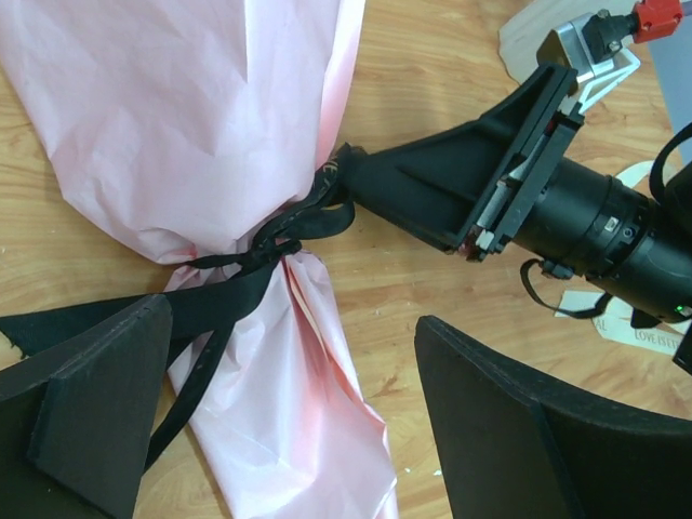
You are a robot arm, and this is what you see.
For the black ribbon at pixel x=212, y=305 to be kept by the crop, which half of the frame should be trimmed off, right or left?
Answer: right
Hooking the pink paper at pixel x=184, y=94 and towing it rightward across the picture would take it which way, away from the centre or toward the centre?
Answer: toward the centre
